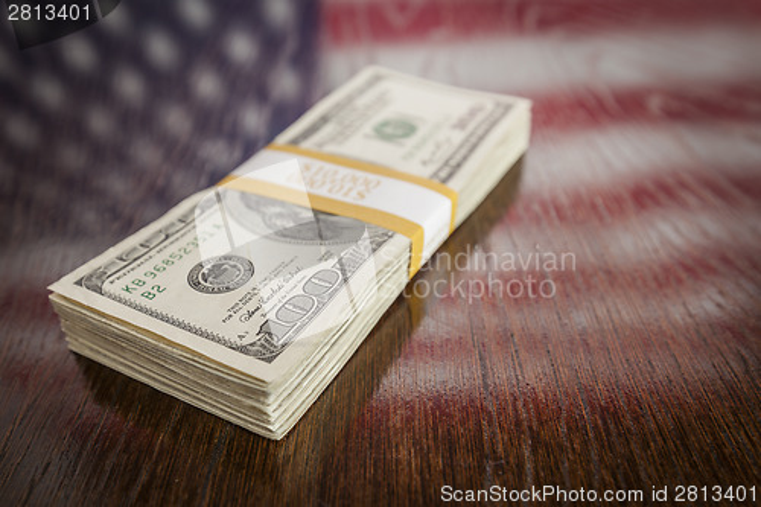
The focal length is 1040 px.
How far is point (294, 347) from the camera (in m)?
0.270
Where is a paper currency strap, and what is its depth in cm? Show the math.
Pixel: (353, 194)
Edge pixels: (244, 163), (454, 221)
Span in pixels = √((454 − 244)² + (221 − 163)²) = 218 px
True span ≈ 6.9 cm
Depth = focal length × true span / span in pixels = 1040 × 6.9 / 218 = 32.9 cm
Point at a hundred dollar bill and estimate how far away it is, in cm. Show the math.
Pixel: (283, 255)
Edge pixels: (119, 369), (521, 99)
Span in pixels = √((521 − 119)² + (369 − 99)²) = 484 px
True span ≈ 13.7 cm
Depth = focal length × true span / span in pixels = 1040 × 13.7 / 484 = 29.4 cm
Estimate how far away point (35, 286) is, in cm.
31.4
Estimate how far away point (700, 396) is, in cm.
28.3
